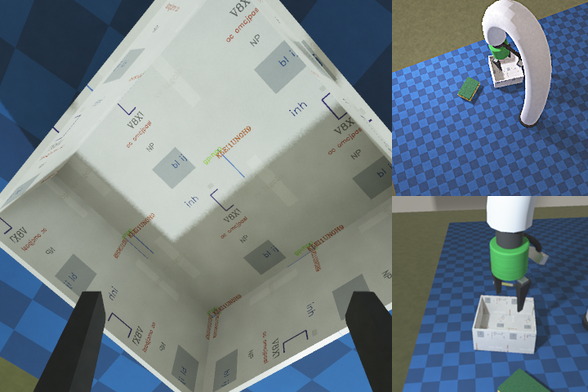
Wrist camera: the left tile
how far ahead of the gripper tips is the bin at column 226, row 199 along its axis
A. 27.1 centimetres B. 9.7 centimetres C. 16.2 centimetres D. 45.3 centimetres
B
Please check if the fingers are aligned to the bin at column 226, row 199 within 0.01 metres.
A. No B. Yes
A
